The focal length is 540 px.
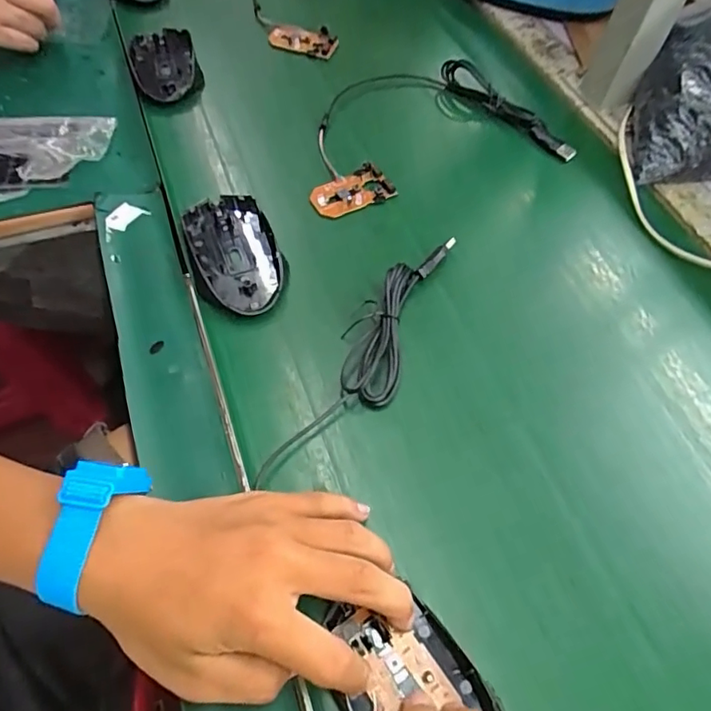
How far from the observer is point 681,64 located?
47.6 cm

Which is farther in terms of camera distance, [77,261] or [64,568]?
[77,261]

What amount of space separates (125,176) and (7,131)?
0.106m

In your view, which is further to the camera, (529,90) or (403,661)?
(529,90)

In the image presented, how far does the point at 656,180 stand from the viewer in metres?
0.480

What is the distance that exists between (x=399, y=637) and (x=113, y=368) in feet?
2.955

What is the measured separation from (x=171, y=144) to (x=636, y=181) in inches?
16.31

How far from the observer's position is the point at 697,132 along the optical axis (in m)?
0.465

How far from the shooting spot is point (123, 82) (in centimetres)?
51.0

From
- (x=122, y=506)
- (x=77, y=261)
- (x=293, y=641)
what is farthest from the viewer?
(x=77, y=261)

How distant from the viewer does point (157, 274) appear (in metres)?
0.386

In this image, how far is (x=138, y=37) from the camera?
54.3cm

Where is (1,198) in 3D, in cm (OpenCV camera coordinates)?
(-27.2, -12.1, 41.6)

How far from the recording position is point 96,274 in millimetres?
511

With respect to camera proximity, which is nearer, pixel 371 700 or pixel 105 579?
pixel 105 579

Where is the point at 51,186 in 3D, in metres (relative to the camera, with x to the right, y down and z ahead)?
(-0.240, -0.134, 0.428)

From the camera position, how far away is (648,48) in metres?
0.482

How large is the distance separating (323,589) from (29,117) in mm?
458

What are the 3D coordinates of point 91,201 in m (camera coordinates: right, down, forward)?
(-0.204, -0.119, 0.418)

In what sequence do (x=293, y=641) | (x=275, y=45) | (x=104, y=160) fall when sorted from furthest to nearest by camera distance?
(x=275, y=45) > (x=104, y=160) > (x=293, y=641)

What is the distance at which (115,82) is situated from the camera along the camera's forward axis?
50.7 centimetres

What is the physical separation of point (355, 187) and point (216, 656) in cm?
35.4

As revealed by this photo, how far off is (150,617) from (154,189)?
32.1 cm
